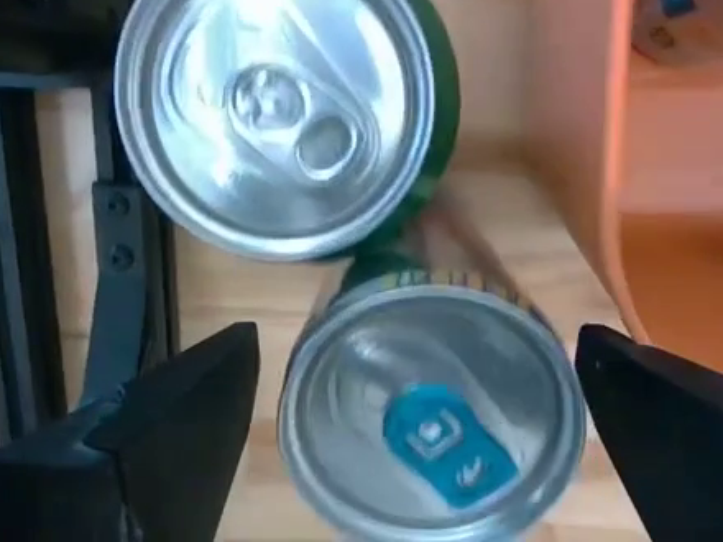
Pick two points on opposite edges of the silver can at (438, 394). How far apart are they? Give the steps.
Physical size ≈ 5.4 cm
Opposite edges: (308, 500), (540, 313)
Size in the image = √((540 − 308)² + (500 − 313)²) = 298 px
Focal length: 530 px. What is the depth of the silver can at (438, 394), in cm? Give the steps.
Distance from the camera = focal length × physical size / size in the image = 530 × 5.4 / 298 = 9.6 cm
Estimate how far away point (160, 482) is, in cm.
6.6
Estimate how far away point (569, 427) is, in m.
0.10
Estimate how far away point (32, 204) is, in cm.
21.5
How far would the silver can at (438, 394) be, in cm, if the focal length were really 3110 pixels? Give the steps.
Distance from the camera = focal length × physical size / size in the image = 3110 × 5.4 / 298 = 56.4 cm
